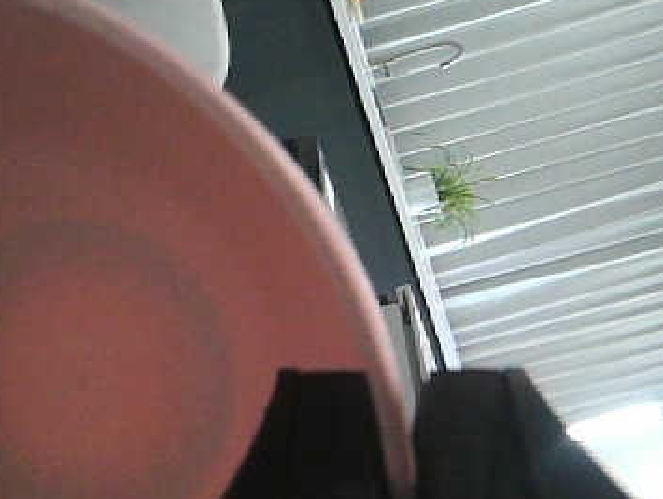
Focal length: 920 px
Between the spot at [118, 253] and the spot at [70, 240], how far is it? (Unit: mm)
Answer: 9 millimeters
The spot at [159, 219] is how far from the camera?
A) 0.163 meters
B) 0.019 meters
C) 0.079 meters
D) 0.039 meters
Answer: A)
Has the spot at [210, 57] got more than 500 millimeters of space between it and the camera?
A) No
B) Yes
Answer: B)
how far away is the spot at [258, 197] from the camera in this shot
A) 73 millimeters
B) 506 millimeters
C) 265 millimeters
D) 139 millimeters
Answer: D)
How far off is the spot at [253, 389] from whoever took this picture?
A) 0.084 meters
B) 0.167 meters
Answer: B)
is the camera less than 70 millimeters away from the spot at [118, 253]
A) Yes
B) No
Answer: B)
